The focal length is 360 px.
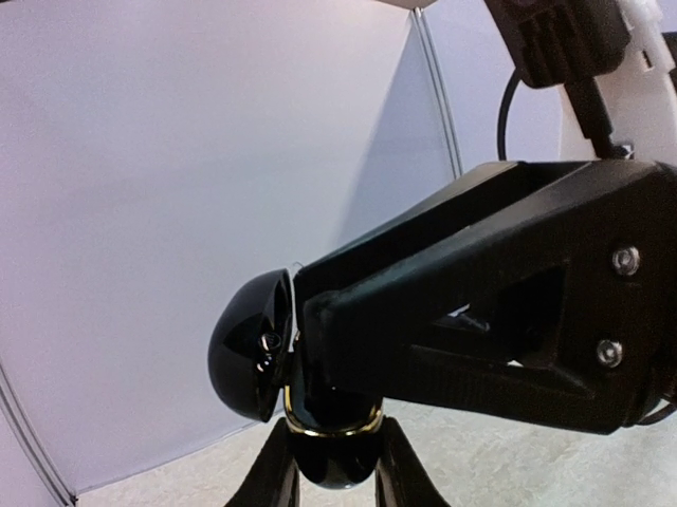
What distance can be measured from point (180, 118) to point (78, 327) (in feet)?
1.366

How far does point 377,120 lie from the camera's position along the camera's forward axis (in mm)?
854

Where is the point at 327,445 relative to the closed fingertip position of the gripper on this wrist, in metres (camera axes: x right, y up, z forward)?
(-0.002, 0.009, -0.021)

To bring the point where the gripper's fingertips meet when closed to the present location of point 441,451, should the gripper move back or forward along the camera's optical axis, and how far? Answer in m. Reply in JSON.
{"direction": "forward", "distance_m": 0.385}

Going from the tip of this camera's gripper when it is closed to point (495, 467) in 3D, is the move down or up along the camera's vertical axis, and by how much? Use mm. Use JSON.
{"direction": "down", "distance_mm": 257}

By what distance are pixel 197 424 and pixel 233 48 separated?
75.7 centimetres

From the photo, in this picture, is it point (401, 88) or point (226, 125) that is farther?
point (401, 88)

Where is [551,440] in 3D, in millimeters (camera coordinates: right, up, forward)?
(325, -289, 421)

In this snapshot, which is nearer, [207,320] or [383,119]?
[207,320]

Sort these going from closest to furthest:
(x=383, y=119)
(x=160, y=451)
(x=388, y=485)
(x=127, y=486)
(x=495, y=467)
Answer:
(x=388, y=485), (x=495, y=467), (x=127, y=486), (x=160, y=451), (x=383, y=119)

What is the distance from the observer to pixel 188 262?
61.3 cm

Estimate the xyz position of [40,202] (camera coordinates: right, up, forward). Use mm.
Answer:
(-494, 78, 462)

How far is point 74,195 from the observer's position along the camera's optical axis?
0.496 meters

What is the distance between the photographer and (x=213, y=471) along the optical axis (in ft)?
1.705

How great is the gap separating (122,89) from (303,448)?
678mm

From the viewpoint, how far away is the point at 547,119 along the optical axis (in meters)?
0.748

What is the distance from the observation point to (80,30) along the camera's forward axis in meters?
0.464

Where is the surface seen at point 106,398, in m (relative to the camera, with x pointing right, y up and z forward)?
(-0.411, -0.269, 0.519)

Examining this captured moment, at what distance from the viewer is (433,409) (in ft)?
1.937

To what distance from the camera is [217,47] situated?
2.039ft

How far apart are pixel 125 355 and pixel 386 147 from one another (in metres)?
0.743

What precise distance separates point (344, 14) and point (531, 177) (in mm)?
907

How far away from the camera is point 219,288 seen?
25.41 inches

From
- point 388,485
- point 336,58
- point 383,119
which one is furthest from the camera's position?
point 383,119

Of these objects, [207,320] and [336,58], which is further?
[336,58]

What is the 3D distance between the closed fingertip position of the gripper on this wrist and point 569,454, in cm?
49.9
